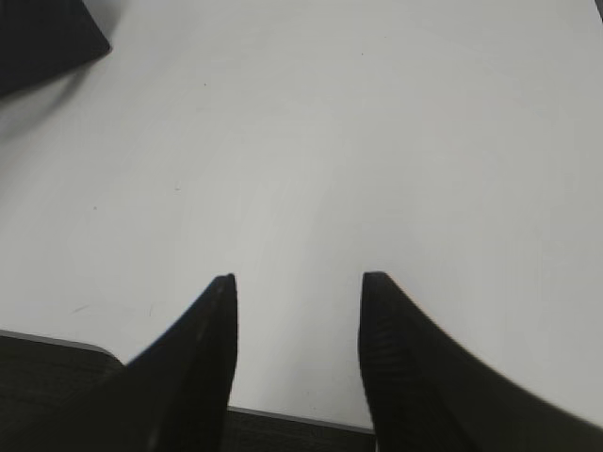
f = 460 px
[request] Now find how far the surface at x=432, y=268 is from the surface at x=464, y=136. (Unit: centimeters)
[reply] about 15.1cm
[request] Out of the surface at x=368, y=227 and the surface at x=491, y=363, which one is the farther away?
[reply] the surface at x=368, y=227
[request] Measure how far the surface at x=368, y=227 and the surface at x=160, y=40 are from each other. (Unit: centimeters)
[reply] about 32.2cm
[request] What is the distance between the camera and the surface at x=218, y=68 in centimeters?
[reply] about 49.7cm
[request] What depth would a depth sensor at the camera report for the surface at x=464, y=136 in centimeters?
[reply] about 44.9cm
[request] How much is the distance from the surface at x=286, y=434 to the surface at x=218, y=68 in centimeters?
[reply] about 36.4cm
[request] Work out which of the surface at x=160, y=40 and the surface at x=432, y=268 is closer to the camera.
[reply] the surface at x=432, y=268
